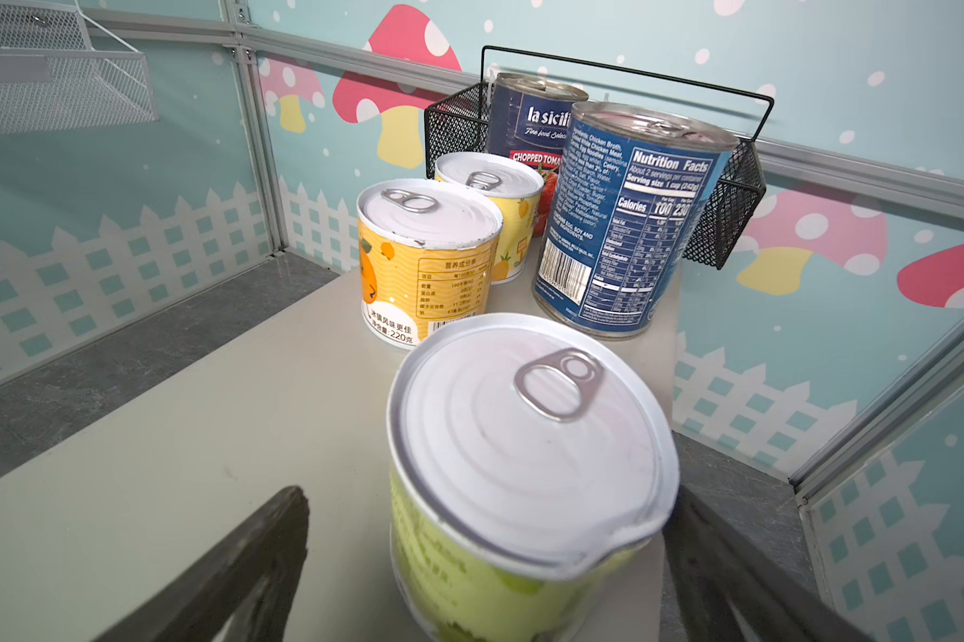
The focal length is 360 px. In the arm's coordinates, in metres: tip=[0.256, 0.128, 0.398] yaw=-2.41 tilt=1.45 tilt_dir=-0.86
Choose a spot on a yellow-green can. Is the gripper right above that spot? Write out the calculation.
Yellow-green can: at (537, 463)
Spot straight below the gripper: (480, 512)
Offset right in the image ≈ 0.009 m
Offset up in the image ≈ 0.000 m
Image right, in the arm's axes = (cos(yaw), sin(yaw)) = (cos(-2.41), sin(-2.41)) = (-0.744, -0.668)
Image up, in the arm's axes = (-sin(yaw), cos(yaw)) = (0.668, -0.744)
Move = offset right × image right + offset up × image up = 0.009 × (-0.744, -0.668) + 0.000 × (0.668, -0.744) = (-0.007, -0.006) m
New position = tip + move = (0.256, 0.128) + (-0.007, -0.006) = (0.249, 0.122) m
Length of the move = √((-0.007)² + (-0.006)²) = 0.009 m
Lined up (within 0.02 m)? 0.009 < 0.02, so yes
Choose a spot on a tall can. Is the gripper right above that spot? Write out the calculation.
Tall can: at (645, 161)
Spot straight below the gripper: (480, 512)
Offset right in the image ≈ 0.067 m
Offset up in the image ≈ 0.123 m
Image right, in the arm's axes = (cos(yaw), sin(yaw)) = (cos(-2.41), sin(-2.41)) = (-0.744, -0.668)
Image up, in the arm's axes = (-sin(yaw), cos(yaw)) = (0.668, -0.744)
Move = offset right × image right + offset up × image up = 0.067 × (-0.744, -0.668) + 0.123 × (0.668, -0.744) = (0.032, -0.136) m
New position = tip + move = (0.256, 0.128) + (0.032, -0.136) = (0.288, -0.008) m
Length of the move = √(0.032² + (-0.136)²) = 0.140 m
Lined up (within 0.02 m)? 0.140 ≥ 0.02, so no
